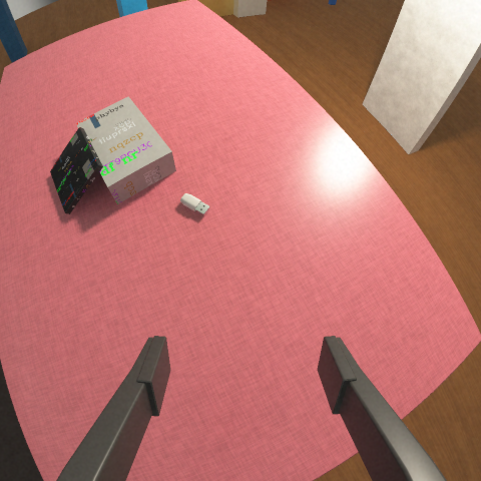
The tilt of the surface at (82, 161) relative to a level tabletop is 32 deg.
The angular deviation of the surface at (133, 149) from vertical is 90 deg.
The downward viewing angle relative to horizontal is 66 deg.
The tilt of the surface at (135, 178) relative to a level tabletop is 90 deg.
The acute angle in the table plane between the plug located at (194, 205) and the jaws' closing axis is 32 deg.
